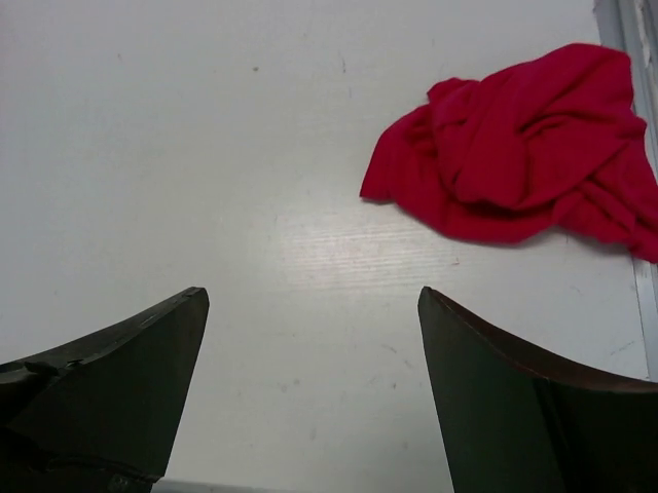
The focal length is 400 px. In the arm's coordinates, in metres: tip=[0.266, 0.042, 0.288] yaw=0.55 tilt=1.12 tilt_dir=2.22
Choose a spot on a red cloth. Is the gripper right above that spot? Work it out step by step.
Red cloth: pixel (526, 149)
Where the gripper would land: (380, 328)
Gap right in the image ≈ 0.142 m
Gap up in the image ≈ 0.158 m
Image right, in the arm's axes = (cos(yaw), sin(yaw)) = (cos(0.55), sin(0.55)) = (0.853, 0.523)
Image up, in the arm's axes = (-sin(yaw), cos(yaw)) = (-0.523, 0.853)
Move = gap right · image right + gap up · image up = 0.142 · (0.853, 0.523) + 0.158 · (-0.523, 0.853) = (0.038, 0.209) m
Goal = tip + move = (0.266, 0.042) + (0.038, 0.209) = (0.304, 0.251) m
Distance to move = √(0.038² + 0.209²) = 0.212 m
Lined up (within 0.02 m)? 0.212 ≥ 0.02, so no
